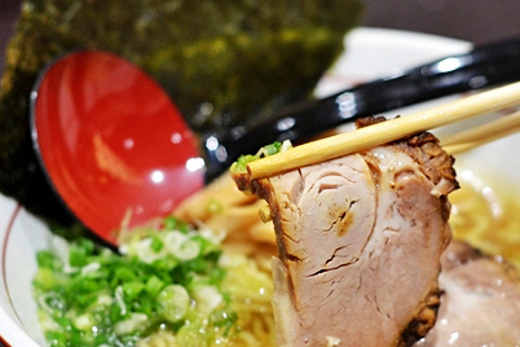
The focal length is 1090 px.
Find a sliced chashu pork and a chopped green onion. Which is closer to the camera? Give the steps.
Sliced chashu pork: at (355, 263), depth: about 27.3 cm
Chopped green onion: at (131, 293), depth: about 30.7 cm
Compare the depths: 27.3 < 30.7
Answer: sliced chashu pork
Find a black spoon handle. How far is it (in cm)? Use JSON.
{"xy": [446, 79], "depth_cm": 34.4}
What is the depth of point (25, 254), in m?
0.312
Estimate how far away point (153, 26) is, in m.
0.382
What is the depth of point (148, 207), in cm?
34.6
